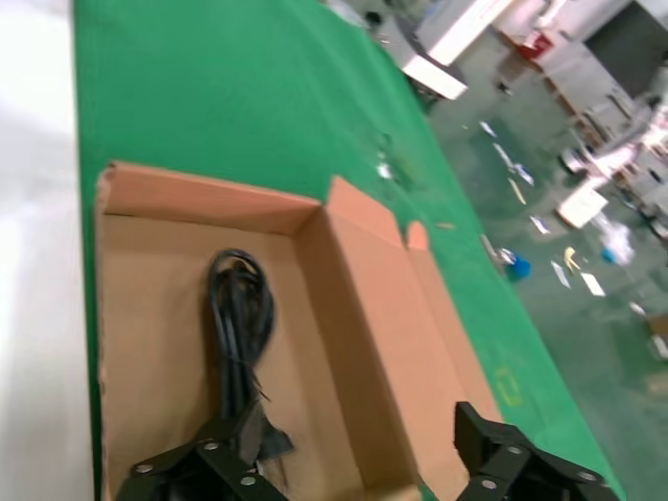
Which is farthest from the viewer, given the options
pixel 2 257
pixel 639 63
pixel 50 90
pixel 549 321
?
pixel 639 63

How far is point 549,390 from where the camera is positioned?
1.794ft

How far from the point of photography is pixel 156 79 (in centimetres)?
39.2

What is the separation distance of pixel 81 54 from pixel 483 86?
4.888 metres

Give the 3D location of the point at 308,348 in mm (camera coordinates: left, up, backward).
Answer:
(23, -80, -344)

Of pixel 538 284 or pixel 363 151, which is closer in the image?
pixel 363 151

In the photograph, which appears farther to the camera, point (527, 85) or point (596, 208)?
point (527, 85)

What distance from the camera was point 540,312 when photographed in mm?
2470

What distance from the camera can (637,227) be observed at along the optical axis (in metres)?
5.204

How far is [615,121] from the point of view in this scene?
18.834ft

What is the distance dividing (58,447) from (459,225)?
0.566m

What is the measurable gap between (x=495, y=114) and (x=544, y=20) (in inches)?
68.23

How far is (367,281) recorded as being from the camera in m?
0.364

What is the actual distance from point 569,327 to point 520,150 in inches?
82.57

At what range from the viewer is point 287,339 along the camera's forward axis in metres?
0.334

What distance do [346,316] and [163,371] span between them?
146 mm

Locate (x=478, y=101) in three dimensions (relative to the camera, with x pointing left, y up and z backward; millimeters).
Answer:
(-1430, 1524, -4090)

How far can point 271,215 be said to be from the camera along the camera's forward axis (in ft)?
1.184

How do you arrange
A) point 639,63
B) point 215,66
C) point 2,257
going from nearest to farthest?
point 2,257 → point 215,66 → point 639,63

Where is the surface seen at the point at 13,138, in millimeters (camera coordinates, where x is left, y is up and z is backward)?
(220, 78, -275)

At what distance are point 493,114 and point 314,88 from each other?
416.4 centimetres

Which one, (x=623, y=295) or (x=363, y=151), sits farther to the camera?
(x=623, y=295)

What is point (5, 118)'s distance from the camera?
0.916 feet
